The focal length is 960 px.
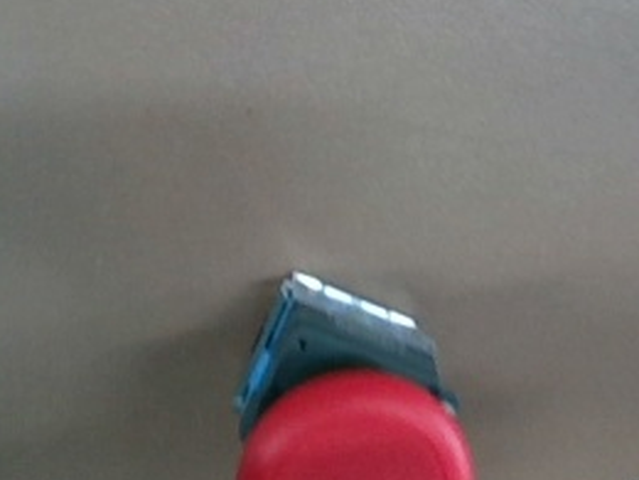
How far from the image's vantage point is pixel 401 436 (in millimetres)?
160

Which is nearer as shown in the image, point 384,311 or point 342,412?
point 342,412

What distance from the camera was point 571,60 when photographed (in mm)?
217

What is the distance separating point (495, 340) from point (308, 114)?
0.071 meters

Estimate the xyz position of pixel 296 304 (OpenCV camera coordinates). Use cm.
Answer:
(-0.5, 1.3, 20.7)

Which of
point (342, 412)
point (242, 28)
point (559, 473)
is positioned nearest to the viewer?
point (342, 412)

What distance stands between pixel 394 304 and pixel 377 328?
0.036 ft

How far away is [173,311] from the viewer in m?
0.225

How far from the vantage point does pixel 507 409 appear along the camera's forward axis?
0.767ft

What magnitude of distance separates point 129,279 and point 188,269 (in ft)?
0.044

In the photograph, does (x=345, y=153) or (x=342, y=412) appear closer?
(x=342, y=412)

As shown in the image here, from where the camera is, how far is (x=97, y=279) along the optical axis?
0.731 ft

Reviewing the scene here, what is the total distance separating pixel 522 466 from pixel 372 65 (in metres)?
0.105

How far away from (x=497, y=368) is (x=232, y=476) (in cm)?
6.8

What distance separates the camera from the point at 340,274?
0.225 meters

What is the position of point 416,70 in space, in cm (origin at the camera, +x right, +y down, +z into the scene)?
(2.2, -3.9, 21.6)

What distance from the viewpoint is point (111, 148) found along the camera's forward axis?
0.217m

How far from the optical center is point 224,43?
0.213m

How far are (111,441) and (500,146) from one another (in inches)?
4.45

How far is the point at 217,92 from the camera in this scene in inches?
8.47

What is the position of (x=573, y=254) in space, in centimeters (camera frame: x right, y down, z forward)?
(6.1, 0.4, 22.7)

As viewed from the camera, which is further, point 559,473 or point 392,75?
point 559,473

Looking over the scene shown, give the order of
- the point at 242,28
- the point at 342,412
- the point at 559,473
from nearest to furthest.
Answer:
the point at 342,412, the point at 242,28, the point at 559,473
